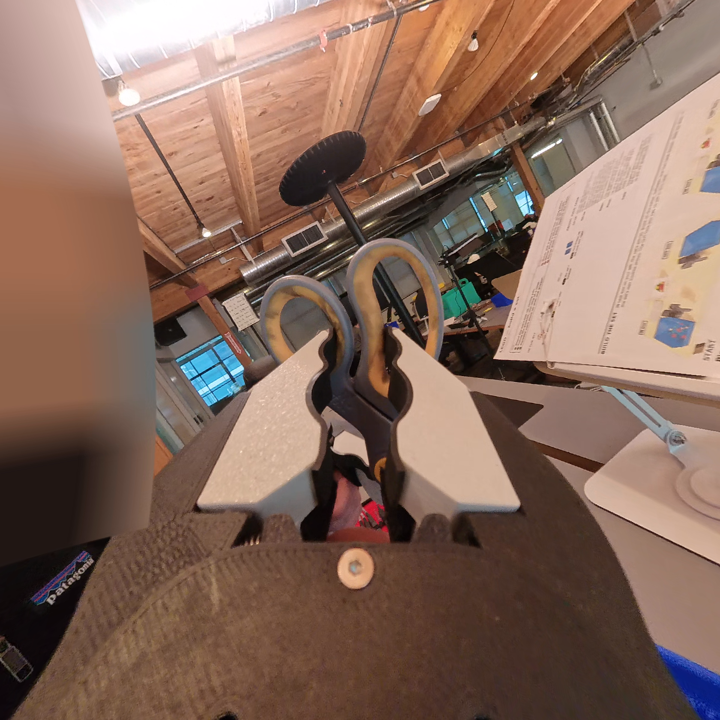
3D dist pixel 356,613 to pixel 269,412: 5 centimeters
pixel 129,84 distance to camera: 204 centimeters
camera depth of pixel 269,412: 9 centimeters
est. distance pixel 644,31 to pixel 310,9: 561 centimeters
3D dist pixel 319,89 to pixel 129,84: 179 centimeters
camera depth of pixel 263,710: 4 centimeters
